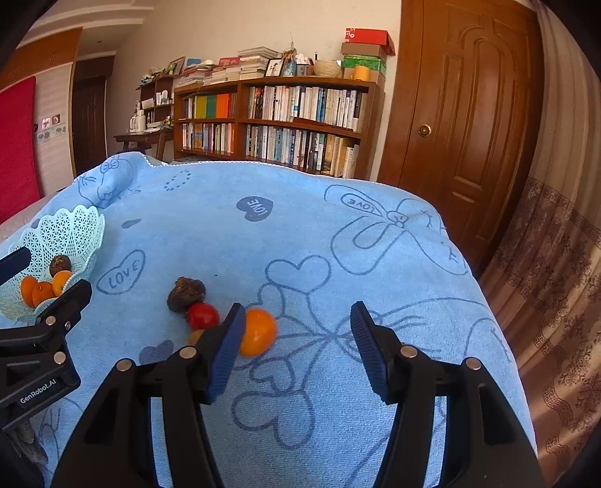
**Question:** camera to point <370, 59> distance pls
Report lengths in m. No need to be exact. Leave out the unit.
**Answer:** 0.82

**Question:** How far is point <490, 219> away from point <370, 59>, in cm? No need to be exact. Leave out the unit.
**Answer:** 105

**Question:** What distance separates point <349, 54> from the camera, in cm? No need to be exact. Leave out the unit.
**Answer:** 85

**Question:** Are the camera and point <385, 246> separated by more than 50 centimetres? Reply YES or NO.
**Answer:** NO.

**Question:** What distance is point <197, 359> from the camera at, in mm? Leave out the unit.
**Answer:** 69

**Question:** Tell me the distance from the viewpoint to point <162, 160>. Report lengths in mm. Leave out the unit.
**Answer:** 1701

